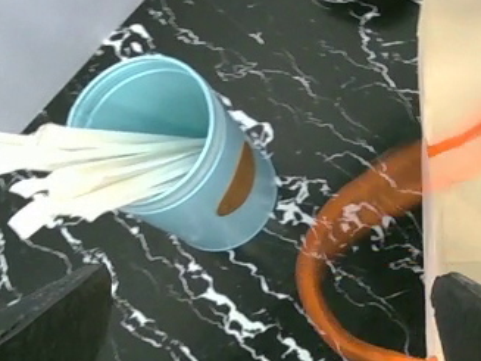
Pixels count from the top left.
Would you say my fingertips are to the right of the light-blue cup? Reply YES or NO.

YES

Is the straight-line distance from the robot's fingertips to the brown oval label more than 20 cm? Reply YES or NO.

YES

